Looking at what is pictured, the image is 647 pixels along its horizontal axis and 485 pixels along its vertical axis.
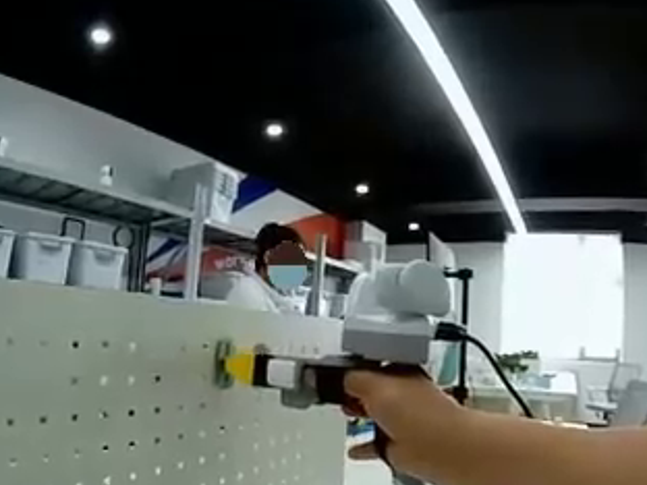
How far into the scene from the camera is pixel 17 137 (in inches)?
87.54

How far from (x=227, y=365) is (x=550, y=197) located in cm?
507.0

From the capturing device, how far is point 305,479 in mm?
478

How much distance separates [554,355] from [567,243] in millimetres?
1507

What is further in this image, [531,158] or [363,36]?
[531,158]

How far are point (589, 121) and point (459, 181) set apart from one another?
1.868 metres

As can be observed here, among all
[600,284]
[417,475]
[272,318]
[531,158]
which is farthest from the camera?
[600,284]

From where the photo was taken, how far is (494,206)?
513.2 cm

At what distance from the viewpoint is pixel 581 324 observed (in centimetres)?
481.4

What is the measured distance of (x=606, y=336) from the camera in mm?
4610

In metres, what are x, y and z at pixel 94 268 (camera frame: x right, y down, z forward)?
(-1.206, 0.088, 2.089)

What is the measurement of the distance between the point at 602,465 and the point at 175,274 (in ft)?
9.610

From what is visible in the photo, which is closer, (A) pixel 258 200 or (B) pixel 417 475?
(B) pixel 417 475

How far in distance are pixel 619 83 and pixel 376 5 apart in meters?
1.869

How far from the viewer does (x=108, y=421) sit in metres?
0.276

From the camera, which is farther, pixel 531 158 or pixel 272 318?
pixel 531 158

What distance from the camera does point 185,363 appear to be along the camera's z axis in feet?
1.139

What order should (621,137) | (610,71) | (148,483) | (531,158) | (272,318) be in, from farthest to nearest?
(531,158) → (621,137) → (610,71) → (272,318) → (148,483)

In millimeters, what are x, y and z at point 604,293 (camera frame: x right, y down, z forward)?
(3594, 508, 4782)

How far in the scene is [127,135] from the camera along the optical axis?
3006 millimetres

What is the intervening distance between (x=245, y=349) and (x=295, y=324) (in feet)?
0.279

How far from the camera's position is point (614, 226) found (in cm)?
485.4

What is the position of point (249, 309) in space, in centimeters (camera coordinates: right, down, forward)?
(-7.3, 6.5, 42.4)
